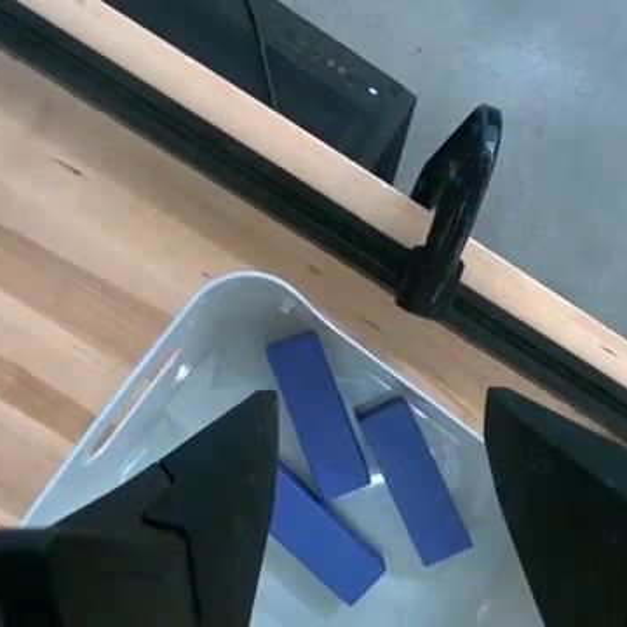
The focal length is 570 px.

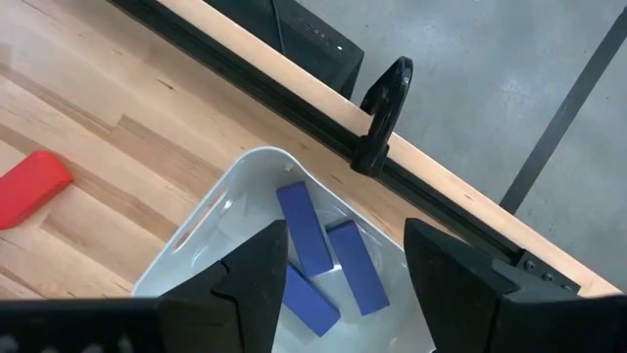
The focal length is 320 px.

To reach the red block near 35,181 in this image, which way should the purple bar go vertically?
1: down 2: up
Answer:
2
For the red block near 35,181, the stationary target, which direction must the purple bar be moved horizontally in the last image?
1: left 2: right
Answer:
1
